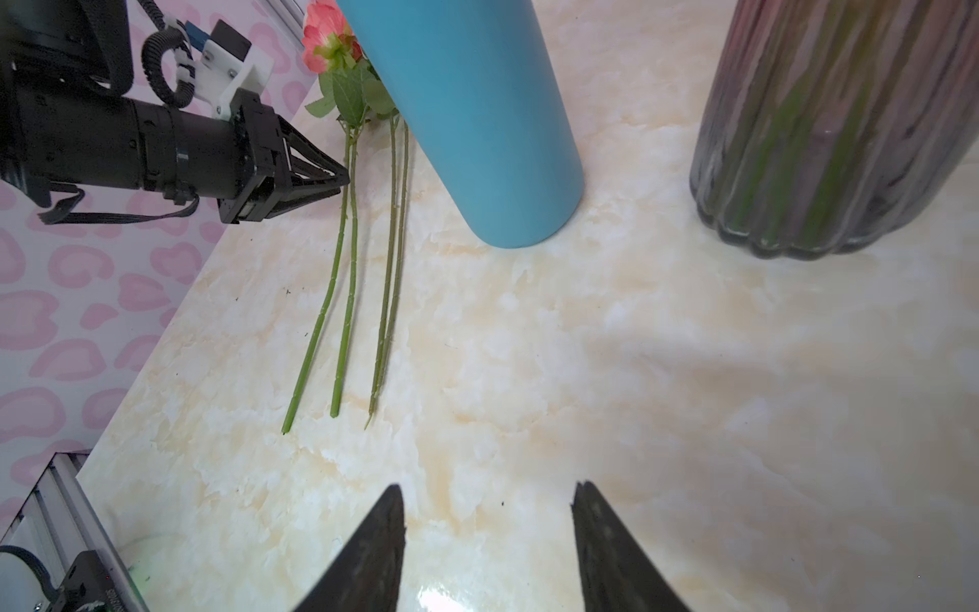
If the stem @ (314,340) were moved across to the opposite side of the gripper, which way would it go in the image, right or left? Format: JSON -> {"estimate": "right"}
After spinning the image a full circle, would the stem @ (314,340) lie right or left of centre? Format: JSON -> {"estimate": "left"}
Someone says the stem @ (314,340) is nearer to the camera than the blue vase @ (460,60). Are they right? Format: JSON -> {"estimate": "no"}
